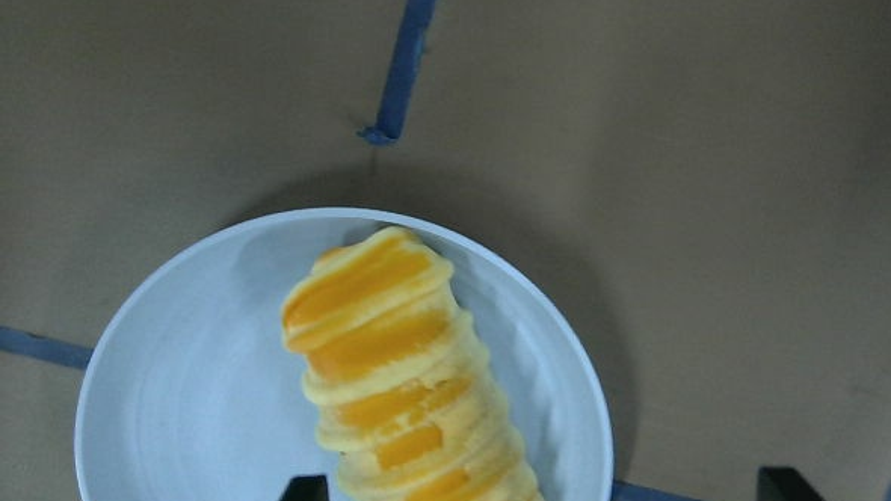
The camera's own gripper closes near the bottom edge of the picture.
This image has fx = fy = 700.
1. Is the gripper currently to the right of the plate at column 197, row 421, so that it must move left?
Yes.
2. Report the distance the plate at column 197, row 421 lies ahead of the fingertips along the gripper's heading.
For the fingertips to be even with the plate at column 197, row 421, the arm must advance 119 mm.
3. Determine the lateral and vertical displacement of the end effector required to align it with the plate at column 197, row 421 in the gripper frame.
The alignment correction needed for the plate at column 197, row 421 in the gripper's frame is 128 mm to the left and 31 mm down.
